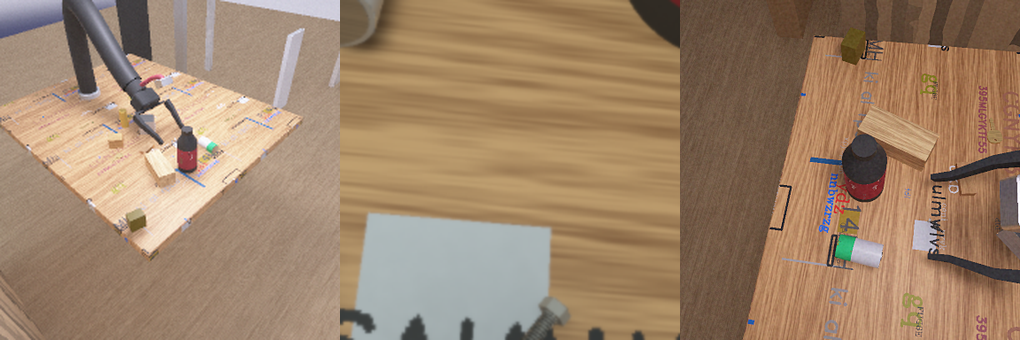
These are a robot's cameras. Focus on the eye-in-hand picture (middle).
What's the range from the camera to point (x=342, y=117)?

201 millimetres

Quick one: depth of point (x=618, y=270)?

192 millimetres

Camera-to-point (x=410, y=209) range?

193 millimetres

